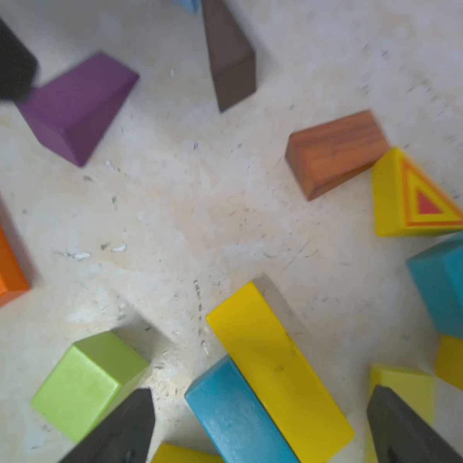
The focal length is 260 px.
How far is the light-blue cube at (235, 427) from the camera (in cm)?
12.4
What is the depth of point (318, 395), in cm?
12.9
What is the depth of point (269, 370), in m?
0.13
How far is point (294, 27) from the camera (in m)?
0.16
